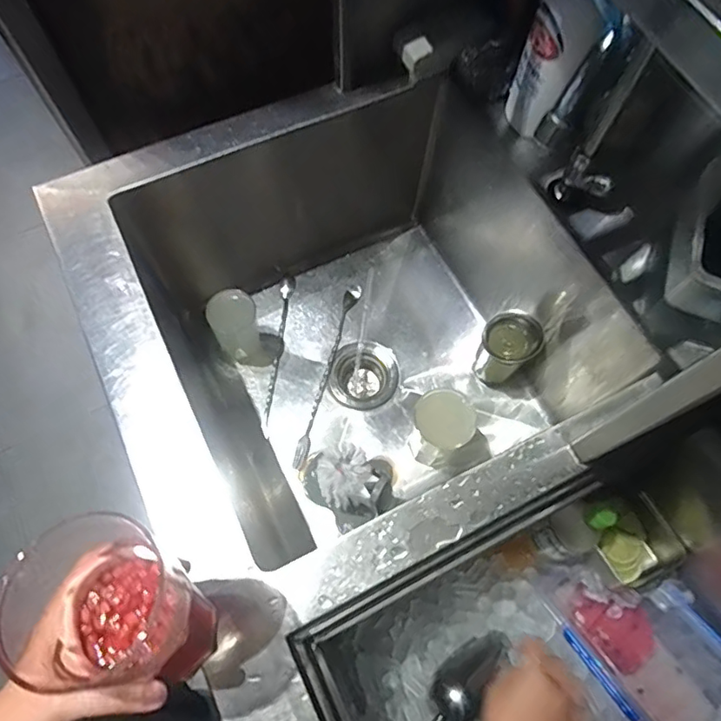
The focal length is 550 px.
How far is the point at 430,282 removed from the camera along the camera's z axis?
929 millimetres

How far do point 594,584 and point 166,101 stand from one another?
87.8cm

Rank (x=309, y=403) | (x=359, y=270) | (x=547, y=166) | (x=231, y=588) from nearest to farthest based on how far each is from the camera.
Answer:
(x=231, y=588) < (x=547, y=166) < (x=309, y=403) < (x=359, y=270)

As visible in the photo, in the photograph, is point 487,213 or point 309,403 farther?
point 487,213

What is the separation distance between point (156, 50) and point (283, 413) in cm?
50.6

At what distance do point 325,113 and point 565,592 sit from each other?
0.740 meters

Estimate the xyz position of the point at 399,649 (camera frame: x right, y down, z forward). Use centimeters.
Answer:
(5.3, 39.6, 75.3)

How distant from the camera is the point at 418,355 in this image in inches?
35.11

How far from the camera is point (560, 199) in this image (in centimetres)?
63.8

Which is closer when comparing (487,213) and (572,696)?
(572,696)

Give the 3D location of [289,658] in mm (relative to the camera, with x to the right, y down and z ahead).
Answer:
(-58, 245, 453)

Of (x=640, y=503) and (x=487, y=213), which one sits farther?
(x=487, y=213)

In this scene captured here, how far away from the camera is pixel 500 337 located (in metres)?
0.758

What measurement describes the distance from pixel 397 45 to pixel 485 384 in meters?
0.483

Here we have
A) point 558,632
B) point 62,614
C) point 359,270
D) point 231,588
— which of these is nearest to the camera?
point 62,614

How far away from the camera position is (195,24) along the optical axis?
0.667 m

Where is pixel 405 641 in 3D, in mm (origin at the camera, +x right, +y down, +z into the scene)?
(62, 387, 757)

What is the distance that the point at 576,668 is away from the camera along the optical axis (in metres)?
0.695

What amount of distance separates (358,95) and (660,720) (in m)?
0.880

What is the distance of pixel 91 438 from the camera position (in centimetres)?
132.9

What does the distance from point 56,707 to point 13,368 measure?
1.413 m

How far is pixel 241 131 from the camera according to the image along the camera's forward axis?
652 millimetres

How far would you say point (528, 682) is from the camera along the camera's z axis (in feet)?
1.598
